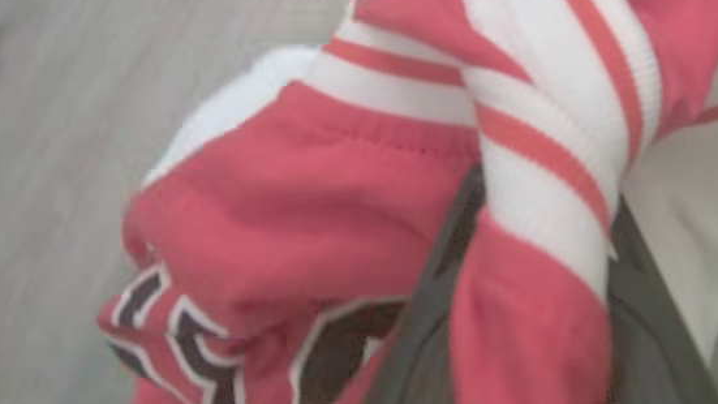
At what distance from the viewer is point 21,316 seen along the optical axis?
2.356ft

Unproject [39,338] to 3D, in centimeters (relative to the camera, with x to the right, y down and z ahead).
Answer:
(-28.7, 12.3, 70.1)

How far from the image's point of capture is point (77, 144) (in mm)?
812

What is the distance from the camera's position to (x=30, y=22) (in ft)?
3.05

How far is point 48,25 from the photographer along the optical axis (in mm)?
922

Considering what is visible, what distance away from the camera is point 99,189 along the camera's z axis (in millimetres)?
774

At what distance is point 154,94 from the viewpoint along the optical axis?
0.83 meters

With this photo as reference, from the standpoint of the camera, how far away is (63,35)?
0.91 metres

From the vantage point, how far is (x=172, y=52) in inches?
33.75

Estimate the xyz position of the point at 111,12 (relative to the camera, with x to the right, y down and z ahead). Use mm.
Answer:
(-316, -251, 916)

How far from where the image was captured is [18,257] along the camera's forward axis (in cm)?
75.1
